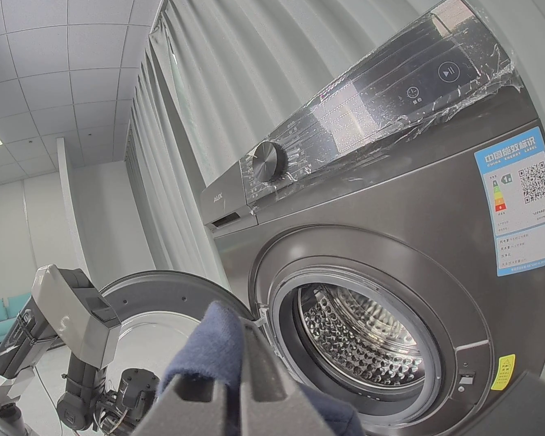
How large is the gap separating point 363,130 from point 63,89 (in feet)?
10.141

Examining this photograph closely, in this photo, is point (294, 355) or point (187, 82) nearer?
point (294, 355)

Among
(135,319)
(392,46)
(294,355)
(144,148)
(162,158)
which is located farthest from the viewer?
(144,148)

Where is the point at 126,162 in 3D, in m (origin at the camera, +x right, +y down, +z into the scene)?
(-2.829, -1.093, 3.443)

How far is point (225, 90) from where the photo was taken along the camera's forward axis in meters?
1.061

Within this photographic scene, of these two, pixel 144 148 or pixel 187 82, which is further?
pixel 144 148

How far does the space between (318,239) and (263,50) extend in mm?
991

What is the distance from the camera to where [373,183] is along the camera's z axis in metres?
0.210

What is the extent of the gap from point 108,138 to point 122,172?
829mm

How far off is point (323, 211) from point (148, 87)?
2.419 meters

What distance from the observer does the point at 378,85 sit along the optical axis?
174 mm

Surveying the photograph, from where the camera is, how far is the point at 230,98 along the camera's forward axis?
105.5cm

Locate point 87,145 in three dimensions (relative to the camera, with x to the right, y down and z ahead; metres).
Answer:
(-3.093, -1.238, 2.620)

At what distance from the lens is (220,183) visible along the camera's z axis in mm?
438

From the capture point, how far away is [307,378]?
397 millimetres

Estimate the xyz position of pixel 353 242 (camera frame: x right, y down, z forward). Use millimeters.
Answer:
(97, 30, 253)

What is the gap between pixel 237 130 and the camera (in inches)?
43.15

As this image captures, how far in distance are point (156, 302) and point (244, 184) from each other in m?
0.297

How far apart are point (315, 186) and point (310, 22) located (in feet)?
2.792

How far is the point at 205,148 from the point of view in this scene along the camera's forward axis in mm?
1331

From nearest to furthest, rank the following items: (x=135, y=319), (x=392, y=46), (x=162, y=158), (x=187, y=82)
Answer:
(x=392, y=46) < (x=135, y=319) < (x=187, y=82) < (x=162, y=158)

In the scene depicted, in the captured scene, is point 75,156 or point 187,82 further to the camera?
point 75,156

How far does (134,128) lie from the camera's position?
2512 mm
